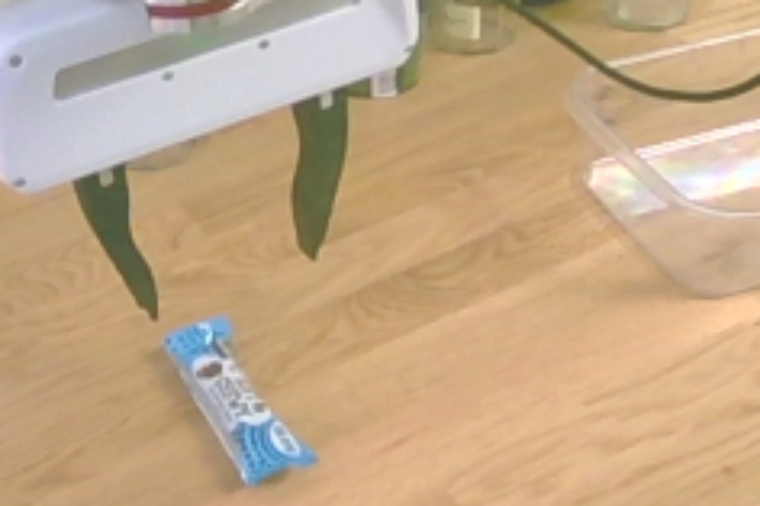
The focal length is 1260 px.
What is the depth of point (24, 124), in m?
0.518
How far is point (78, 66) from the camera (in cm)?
51.7
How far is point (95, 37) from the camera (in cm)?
51.0
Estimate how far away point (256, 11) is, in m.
0.538
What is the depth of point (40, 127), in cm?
52.2
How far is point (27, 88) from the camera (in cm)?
51.0
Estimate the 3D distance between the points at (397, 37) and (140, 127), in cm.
12.6
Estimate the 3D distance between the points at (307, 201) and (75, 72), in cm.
14.7
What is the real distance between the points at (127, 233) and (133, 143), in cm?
5.2
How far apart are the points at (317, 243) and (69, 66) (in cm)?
17.5
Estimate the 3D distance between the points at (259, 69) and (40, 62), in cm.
10.0
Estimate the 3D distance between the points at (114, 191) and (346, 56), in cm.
12.0
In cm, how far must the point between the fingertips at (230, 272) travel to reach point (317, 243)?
4.6
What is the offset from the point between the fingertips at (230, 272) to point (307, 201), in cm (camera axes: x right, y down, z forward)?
3.8, -3.5, -1.9
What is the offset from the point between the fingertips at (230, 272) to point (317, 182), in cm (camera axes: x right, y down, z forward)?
4.2, -4.4, -2.3
